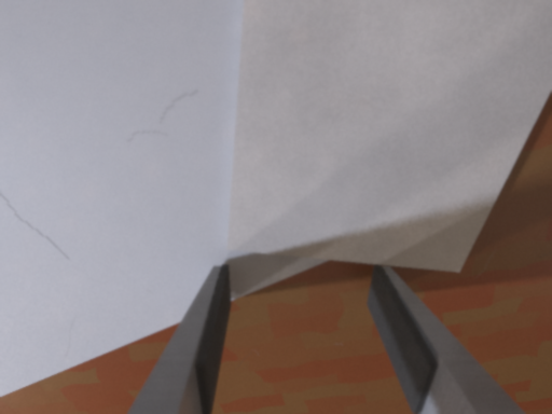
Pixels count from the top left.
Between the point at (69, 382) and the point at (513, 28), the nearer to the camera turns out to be the point at (513, 28).
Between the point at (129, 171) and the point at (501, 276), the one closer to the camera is the point at (129, 171).
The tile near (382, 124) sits 73 millimeters from the camera.
